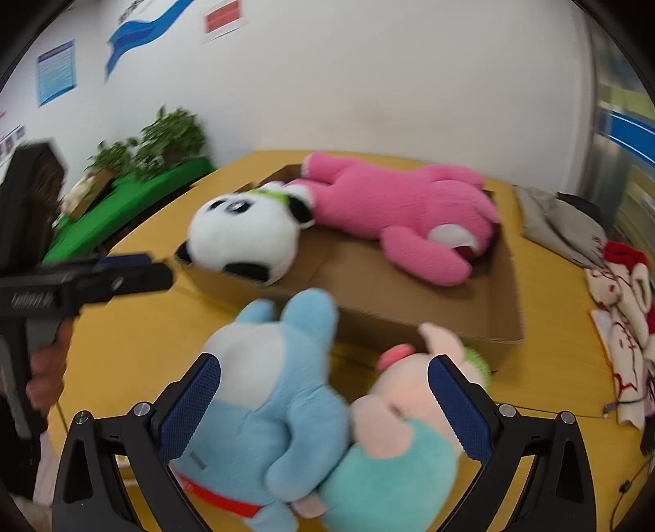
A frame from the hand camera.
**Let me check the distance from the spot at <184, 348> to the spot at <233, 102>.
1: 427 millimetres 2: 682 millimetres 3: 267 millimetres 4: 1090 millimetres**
4

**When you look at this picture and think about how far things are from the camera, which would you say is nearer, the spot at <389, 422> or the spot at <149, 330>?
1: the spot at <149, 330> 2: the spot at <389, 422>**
2

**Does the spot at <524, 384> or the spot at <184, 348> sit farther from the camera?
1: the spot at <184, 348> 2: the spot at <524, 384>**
1

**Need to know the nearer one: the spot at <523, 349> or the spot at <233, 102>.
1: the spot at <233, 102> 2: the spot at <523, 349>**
2

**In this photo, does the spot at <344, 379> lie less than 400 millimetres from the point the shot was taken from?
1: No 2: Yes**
2

